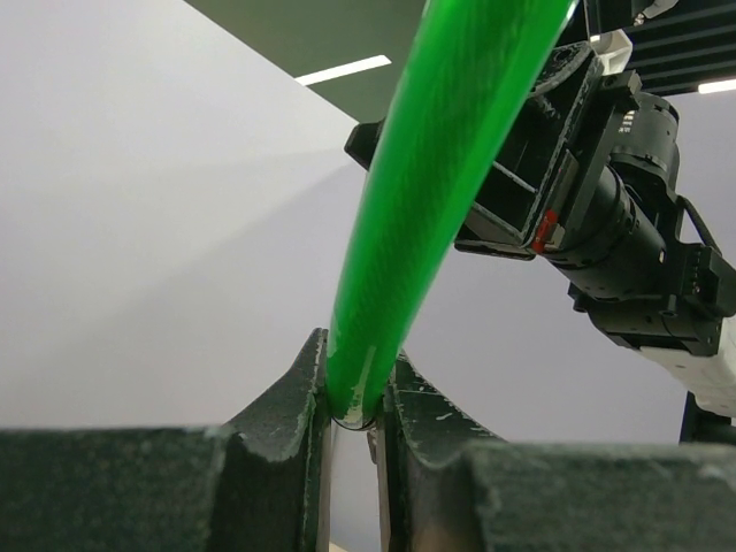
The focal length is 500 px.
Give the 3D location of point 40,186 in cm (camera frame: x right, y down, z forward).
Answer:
(-46.0, -12.5, 68.0)

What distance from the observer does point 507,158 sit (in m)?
0.230

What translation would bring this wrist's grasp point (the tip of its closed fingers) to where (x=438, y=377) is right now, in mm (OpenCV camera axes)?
(149, 191, 883)

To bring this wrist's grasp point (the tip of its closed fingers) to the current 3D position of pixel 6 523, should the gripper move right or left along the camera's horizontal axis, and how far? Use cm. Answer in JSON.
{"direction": "left", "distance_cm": 1.8}

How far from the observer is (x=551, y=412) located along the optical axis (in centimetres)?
88.5

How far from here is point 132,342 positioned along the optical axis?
794 mm

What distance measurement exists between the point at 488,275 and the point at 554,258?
74.7 cm

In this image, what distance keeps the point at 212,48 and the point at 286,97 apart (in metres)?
0.185

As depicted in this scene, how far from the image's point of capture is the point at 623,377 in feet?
2.731

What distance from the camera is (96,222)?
0.740 meters

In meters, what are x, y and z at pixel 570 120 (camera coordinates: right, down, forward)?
(0.092, -0.071, 0.228)

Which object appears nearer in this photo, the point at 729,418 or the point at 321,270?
the point at 729,418

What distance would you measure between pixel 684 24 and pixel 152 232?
3.367 meters

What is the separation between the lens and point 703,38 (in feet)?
9.986

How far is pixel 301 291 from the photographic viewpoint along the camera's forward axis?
1093 mm

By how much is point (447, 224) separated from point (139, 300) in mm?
822

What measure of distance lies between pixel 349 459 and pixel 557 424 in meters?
0.480

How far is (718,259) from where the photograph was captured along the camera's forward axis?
30.8cm

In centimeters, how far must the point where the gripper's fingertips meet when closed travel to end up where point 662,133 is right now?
26.2

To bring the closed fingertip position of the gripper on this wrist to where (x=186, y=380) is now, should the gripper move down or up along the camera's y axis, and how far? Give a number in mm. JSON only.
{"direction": "down", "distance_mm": 166}

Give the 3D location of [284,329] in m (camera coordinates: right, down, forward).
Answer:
(-0.179, 0.114, 1.057)

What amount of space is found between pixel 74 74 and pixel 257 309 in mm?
507

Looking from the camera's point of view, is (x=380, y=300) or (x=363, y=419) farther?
(x=363, y=419)

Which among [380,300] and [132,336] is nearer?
[380,300]

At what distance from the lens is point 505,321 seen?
97.2 centimetres

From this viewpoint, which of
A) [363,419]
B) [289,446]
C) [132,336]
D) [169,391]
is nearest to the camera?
[289,446]

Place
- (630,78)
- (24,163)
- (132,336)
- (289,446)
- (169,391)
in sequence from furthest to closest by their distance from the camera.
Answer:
(169,391)
(132,336)
(24,163)
(630,78)
(289,446)
